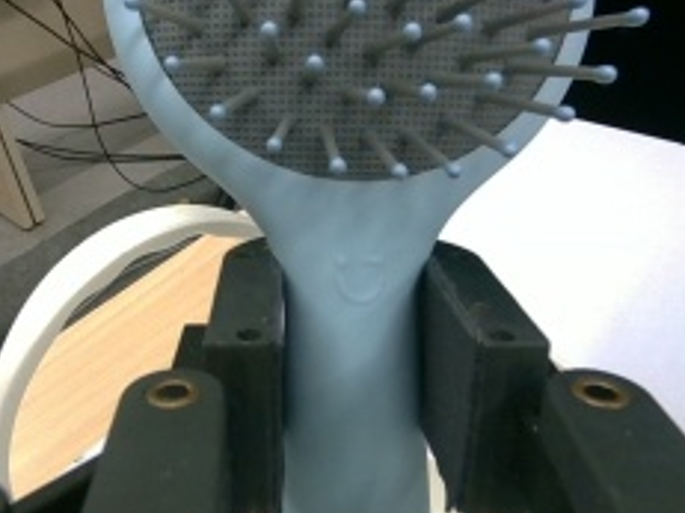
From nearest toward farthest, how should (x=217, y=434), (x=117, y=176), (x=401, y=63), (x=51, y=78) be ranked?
(x=217, y=434)
(x=401, y=63)
(x=51, y=78)
(x=117, y=176)

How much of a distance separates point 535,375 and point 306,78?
0.154 ft

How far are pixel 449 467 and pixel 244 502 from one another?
0.03 metres

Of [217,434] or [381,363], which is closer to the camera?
[217,434]

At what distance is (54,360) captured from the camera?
1.151ft

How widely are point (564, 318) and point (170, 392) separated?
28.6cm

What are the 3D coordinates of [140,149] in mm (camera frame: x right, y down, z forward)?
(-632, -333, 1964)

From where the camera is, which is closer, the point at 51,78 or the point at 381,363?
the point at 381,363

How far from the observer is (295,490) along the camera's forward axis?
3.84 inches

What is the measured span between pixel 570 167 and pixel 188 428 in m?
0.41

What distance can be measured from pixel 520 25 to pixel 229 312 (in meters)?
0.05

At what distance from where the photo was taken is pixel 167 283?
1.320ft

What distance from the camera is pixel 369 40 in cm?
8.4

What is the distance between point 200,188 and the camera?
1.77 m

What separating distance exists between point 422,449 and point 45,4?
1.63 m

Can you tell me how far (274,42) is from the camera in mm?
82

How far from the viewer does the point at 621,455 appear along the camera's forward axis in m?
0.06

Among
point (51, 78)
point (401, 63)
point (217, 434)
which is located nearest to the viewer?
point (217, 434)

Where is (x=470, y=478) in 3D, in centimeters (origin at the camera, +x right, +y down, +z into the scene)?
(1.6, 2.8, 8.2)

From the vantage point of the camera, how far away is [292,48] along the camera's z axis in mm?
83

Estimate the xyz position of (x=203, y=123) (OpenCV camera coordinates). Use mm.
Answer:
(-19, -18, 85)

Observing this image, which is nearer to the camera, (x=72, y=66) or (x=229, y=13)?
(x=229, y=13)

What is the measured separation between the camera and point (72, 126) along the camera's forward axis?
208.5cm
